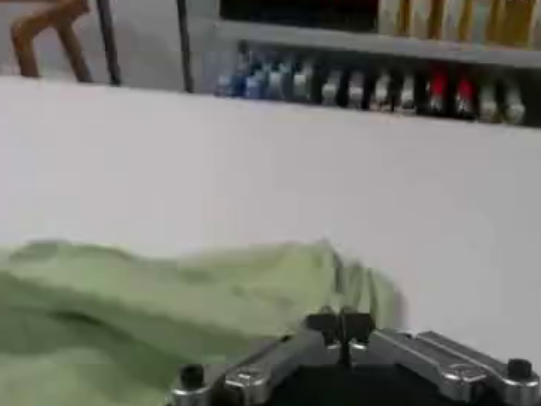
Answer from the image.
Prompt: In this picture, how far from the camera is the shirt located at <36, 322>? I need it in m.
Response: 0.32 m

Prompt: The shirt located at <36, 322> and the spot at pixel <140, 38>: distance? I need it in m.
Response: 1.93 m

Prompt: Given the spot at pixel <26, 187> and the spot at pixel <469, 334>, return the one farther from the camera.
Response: The spot at pixel <26, 187>

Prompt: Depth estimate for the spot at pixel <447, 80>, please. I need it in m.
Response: 1.36 m

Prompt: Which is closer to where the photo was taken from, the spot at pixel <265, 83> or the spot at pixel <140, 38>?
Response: The spot at pixel <265, 83>

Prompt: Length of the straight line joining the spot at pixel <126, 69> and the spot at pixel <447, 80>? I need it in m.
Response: 1.36 m

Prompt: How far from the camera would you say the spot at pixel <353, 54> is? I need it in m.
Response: 1.52 m

